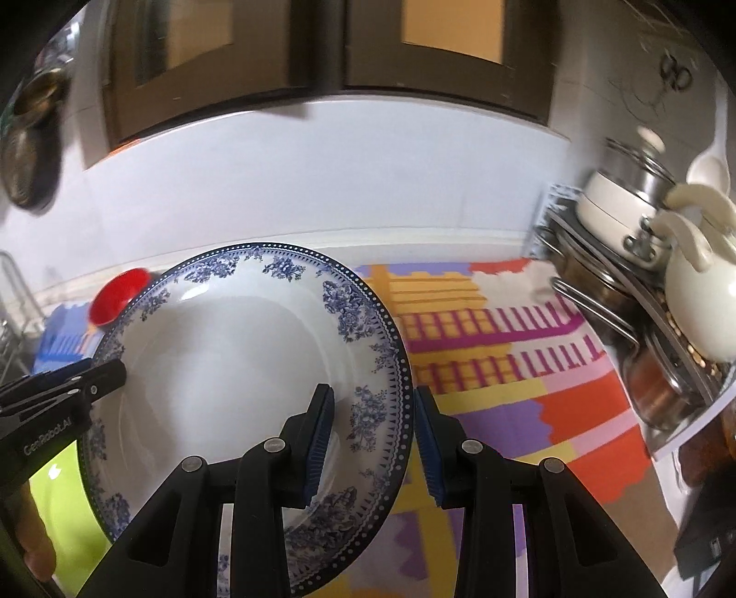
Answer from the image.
Input: Tell me how far into the scene the surface at (581, 245) sits, measured from the camera. I need it in metres.
Output: 0.303 m
Input: Camera distance of the surface at (442, 300)? I need it in metres.
Output: 0.375 m
Input: Is the surface at (480, 203) further back in the scene than the surface at (240, 256)? Write 1 for yes and 0 for no.
Output: 1
